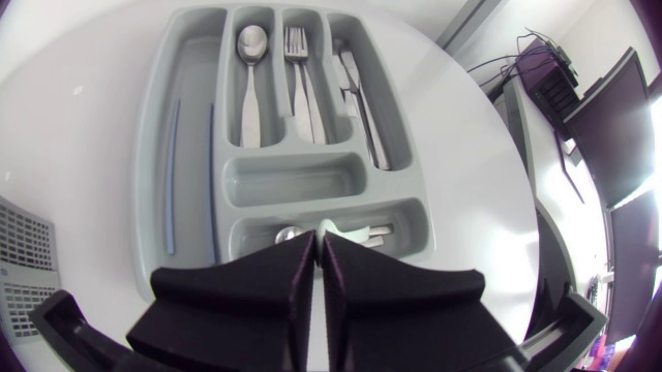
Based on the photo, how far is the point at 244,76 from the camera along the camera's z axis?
269 mm

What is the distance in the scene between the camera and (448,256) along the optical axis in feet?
0.838

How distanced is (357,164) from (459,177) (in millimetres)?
195

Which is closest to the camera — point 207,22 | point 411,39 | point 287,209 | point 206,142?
point 287,209

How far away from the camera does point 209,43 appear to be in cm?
27.8

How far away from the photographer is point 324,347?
18.4cm

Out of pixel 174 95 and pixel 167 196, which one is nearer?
pixel 167 196

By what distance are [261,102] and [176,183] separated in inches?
5.17

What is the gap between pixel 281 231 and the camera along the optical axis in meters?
0.205

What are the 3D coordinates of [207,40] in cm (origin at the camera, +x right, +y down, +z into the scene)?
(-16.9, -19.8, 27.9)

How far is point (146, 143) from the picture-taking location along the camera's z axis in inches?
6.88

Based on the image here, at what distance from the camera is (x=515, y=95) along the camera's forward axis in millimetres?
611

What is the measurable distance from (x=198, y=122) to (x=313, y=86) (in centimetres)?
14.9

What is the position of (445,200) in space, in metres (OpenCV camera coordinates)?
(0.167, 0.036, 0.287)

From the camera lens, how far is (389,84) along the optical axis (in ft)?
0.861

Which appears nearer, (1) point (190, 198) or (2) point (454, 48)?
(1) point (190, 198)

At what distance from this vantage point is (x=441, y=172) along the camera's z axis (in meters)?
0.303

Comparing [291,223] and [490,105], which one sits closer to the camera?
[291,223]

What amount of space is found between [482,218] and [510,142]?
0.853ft

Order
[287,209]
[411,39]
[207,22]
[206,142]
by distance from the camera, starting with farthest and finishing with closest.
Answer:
[411,39] > [207,22] > [206,142] > [287,209]

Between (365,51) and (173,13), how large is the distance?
0.283 metres

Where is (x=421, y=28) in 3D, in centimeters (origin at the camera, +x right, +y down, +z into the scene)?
(35.2, -51.4, 65.8)

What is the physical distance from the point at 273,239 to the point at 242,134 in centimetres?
11.1
